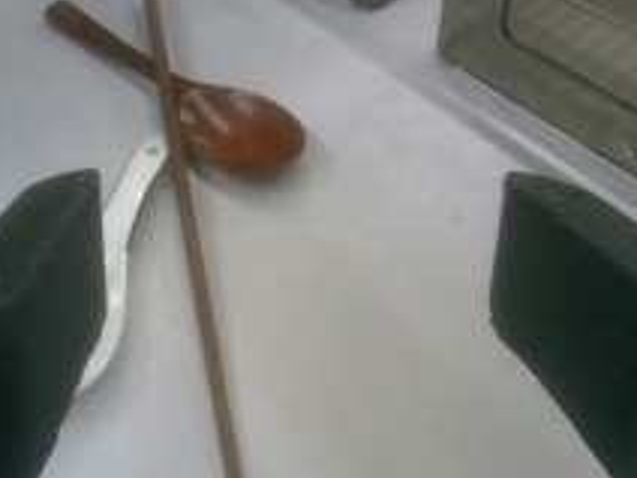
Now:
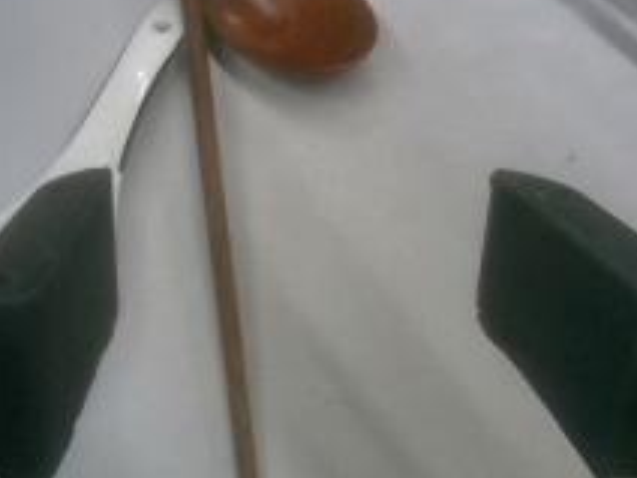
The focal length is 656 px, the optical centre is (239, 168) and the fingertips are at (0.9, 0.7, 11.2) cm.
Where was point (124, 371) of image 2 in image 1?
[134, 397]
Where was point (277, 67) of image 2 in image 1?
[238, 171]
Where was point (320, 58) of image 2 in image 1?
[267, 160]
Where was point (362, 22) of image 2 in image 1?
[295, 133]
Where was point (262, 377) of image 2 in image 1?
[239, 389]
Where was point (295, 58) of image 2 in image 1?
[250, 162]
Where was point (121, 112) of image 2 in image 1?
[124, 216]
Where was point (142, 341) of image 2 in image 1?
[147, 375]
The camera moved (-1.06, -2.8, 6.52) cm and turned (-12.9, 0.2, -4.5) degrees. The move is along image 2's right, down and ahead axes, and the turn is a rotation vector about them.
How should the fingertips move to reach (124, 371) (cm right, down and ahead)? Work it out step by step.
In image 1: (134, 397)
Lens distortion: small
Without the rotation = (134, 397) rotated by (12.9, -0.2, 4.5) degrees = (126, 233)
Disparity in y = 233 - 371 = -138 px
Pixels from centre = 233 - 168 = 65 px
Depth = (focal length * move down - pixels from centre * move ahead) / disparity = (656 * (-2.8) - 65 * 6.52) / (-138) = (-1836.8 - 423.8) / (-138) = -2260.6 / (-138) = 16.4 cm
Right of the camera = (x - centre x) * depth / focal length = (124 - 239) * 16.4 / 656 = -2.9 cm
Down from the camera = (y - centre y) * depth / focal length = (371 - 168) * 16.4 / 656 = 5.1 cm
Offset = (right, down, depth) - fingertips = (-2.9, 5.1, 16.4) - (0.9, 0.7, 11.2) = (-3.8, 4.4, 5.2) cm
If I closed now, would that point be between the fingertips? no
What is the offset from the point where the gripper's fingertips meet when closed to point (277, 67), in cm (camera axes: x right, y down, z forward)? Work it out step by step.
In image 1: (238, 171)
Lens distortion: small
Without the rotation = (238, 171) rotated by (12.9, -0.2, 4.5) degrees = (241, 21)
Disparity in y = 21 - 67 = -46 px
Pixels from centre = 21 - 168 = -147 px
Depth = (focal length * move down - pixels from centre * move ahead) / disparity = (656 * (-2.8) - (-147) * 6.52) / (-46) = (-1836.8 - (-958.44)) / (-46) = -878.36 / (-46) = 19.1 cm
Right of the camera = (x - centre x) * depth / focal length = (277 - 239) * 19.1 / 656 = 1.1 cm
Down from the camera = (y - centre y) * depth / focal length = (67 - 168) * 19.1 / 656 = -2.9 cm
Offset = (right, down, depth) - fingertips = (1.1, -2.9, 19.1) - (0.9, 0.7, 11.2) = (0.2, -3.6, 7.9) cm
If I closed now, would that point be between the fingertips? no
